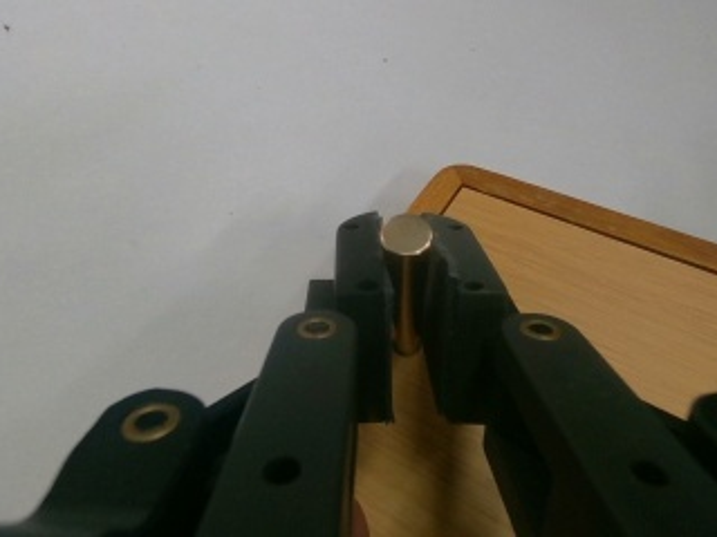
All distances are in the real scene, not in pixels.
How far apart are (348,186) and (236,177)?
3.4cm

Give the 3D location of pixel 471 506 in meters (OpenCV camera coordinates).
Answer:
(0.022, 0.046, 0.093)

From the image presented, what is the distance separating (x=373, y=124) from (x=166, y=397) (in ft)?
0.411

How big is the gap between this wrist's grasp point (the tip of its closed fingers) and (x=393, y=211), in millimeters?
46

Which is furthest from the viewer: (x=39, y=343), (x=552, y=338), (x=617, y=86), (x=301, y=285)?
(x=617, y=86)

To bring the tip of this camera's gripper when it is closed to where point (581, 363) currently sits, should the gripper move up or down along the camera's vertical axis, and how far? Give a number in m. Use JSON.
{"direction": "down", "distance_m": 0.018}

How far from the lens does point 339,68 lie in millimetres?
174

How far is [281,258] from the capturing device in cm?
13.5

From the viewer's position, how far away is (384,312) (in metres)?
0.081

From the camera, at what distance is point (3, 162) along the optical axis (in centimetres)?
12.9

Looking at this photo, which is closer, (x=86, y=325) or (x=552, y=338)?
(x=552, y=338)

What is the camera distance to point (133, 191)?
0.437 feet

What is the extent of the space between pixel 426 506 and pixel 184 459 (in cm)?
5.5

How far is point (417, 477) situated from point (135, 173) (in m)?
0.108

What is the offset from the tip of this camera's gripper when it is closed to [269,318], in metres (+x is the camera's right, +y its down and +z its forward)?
(-0.030, 0.018, 0.019)

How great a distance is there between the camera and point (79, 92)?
0.143 m

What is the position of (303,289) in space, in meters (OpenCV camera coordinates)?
(-0.015, 0.006, 0.133)

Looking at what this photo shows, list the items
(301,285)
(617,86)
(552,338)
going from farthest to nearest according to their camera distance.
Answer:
(617,86) > (301,285) > (552,338)

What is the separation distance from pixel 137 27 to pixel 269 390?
149 millimetres

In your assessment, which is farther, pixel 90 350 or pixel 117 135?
pixel 117 135

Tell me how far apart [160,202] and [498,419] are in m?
0.104

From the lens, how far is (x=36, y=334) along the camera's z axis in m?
0.112

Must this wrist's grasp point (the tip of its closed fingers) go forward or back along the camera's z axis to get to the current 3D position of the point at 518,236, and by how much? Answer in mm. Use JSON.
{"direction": "forward", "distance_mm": 23}

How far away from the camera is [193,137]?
0.146 meters

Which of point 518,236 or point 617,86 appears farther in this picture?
point 617,86

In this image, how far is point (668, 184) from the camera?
18.9cm

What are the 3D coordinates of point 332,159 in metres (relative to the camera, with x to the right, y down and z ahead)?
(-0.008, -0.034, 0.154)
